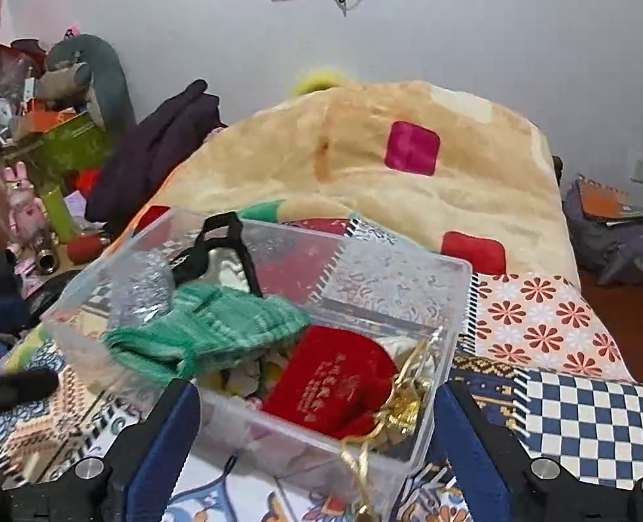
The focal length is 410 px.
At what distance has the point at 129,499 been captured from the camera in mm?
64

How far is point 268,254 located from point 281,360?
106 mm

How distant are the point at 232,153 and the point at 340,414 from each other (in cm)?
64.9

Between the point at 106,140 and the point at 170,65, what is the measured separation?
17.17 inches

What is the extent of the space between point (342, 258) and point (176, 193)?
51.1cm

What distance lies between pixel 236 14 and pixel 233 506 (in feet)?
5.22

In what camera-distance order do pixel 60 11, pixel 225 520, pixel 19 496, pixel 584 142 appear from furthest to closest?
pixel 60 11 → pixel 584 142 → pixel 225 520 → pixel 19 496

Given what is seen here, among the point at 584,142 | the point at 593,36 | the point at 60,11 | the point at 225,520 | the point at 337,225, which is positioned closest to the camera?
the point at 225,520

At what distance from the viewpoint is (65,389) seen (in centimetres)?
27.7

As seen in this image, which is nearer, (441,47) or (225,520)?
(225,520)

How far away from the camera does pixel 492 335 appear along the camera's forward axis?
36.8cm

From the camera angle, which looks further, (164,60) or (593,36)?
(164,60)

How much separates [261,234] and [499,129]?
53.8 cm

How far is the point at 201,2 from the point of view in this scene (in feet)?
4.32

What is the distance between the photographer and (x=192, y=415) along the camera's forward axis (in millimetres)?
105

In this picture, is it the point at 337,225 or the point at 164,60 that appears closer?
the point at 337,225

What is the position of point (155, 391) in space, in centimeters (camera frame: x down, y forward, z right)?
(7.4, 21.1, -9.6)

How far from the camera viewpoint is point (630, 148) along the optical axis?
1.20 m

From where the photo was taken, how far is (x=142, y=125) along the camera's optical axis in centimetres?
89.8

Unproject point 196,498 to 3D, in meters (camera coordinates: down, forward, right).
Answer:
(0.143, 0.207, -0.076)

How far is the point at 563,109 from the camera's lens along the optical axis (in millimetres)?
1225

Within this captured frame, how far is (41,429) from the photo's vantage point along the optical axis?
9.51 inches

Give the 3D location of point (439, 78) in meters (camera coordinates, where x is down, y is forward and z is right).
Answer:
(-0.657, 1.309, 0.420)
